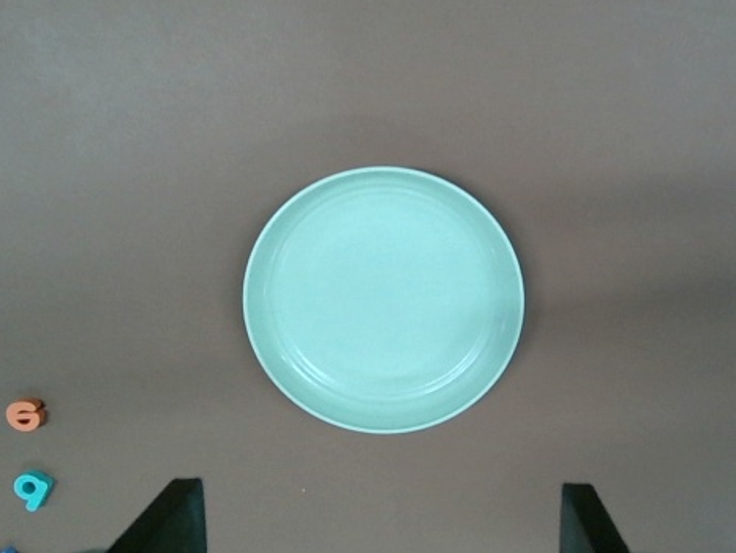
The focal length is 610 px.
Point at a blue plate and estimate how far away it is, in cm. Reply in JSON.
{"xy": [384, 283], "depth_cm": 45.2}
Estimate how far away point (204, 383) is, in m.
0.476
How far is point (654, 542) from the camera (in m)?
0.519
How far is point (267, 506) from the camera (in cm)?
50.7
